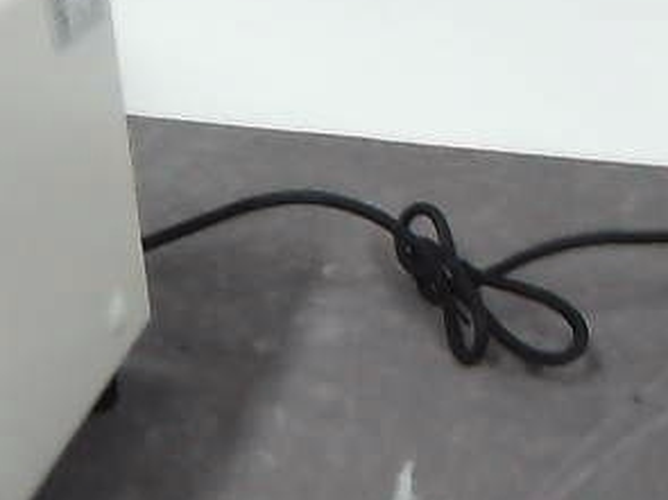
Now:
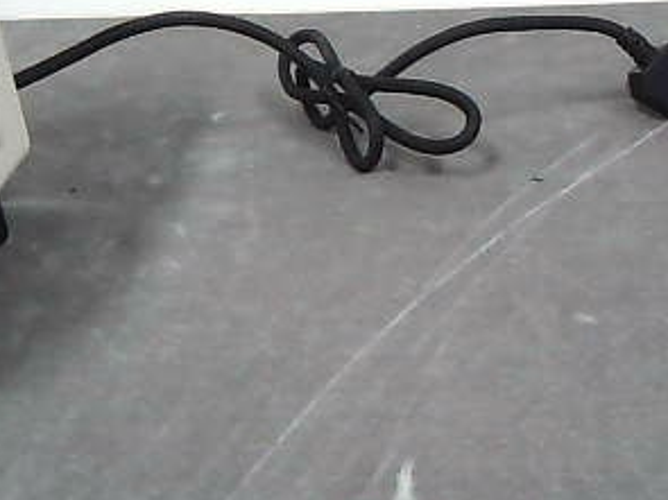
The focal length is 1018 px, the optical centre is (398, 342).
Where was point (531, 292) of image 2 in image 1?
out of view
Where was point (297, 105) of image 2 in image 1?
[407, 274]
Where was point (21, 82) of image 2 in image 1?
[148, 246]
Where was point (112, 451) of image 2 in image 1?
out of view
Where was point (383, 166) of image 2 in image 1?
[486, 360]
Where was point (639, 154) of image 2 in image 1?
out of view
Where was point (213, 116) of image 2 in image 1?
[324, 269]
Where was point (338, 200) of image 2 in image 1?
[437, 397]
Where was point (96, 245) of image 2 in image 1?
[198, 422]
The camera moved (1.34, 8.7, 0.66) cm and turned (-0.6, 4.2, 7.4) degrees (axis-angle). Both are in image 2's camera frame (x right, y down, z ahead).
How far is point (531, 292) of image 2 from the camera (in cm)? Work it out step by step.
Same point in image 1: out of view, so can't triangulate
Depth ≈ 39.8 cm
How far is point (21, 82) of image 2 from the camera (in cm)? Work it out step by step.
Same point in image 1: (148, 246)
Lens distortion: small
Corrected for the turn = (148, 246) rotated by (0.6, -4.2, -7.4) degrees = (56, 272)
Shift in y = 272 − 82 = 190 px
Pixels from centre = 272 − 342 = -70 px
Depth = (focal length × move down − pixels from centre × move ahead) ÷ shift = (1018 × 8.7 − (-70) × 0.66) ÷ 190 = (8856.6 − (-46.2)) ÷ 190 = 8902.8 ÷ 190 = 46.9 cm
